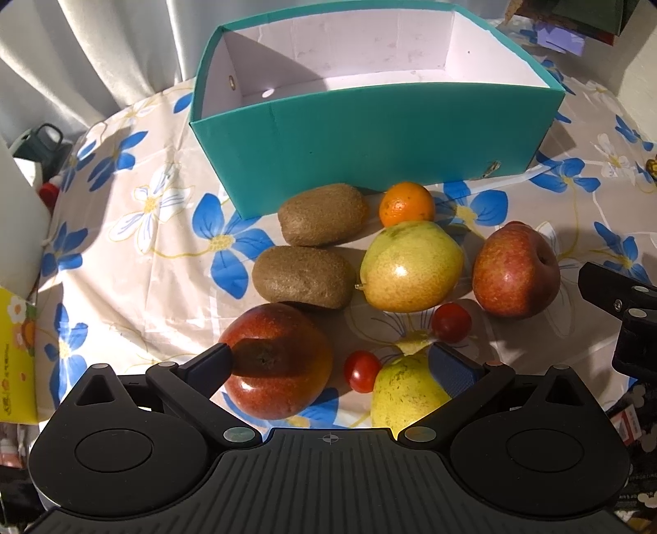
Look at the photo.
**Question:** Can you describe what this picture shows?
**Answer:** A black robot gripper is over a flowered cloth where apples, pears, kiwis, small tomatoes and an orange fruit lie in front of an open box.

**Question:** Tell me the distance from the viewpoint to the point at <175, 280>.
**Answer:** 0.235 m

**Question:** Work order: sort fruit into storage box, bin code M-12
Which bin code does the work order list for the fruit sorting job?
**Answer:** Bin code M-12

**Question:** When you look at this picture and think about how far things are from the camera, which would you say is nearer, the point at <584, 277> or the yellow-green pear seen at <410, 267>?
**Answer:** the point at <584, 277>

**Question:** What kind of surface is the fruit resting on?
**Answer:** It is resting on a pale cloth printed with blue and white flowers.

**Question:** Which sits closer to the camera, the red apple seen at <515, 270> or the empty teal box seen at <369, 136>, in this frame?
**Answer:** the red apple

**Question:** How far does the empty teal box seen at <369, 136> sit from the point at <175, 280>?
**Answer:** 0.190 m

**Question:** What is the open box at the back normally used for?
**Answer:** It is normally used for holding or storing things.

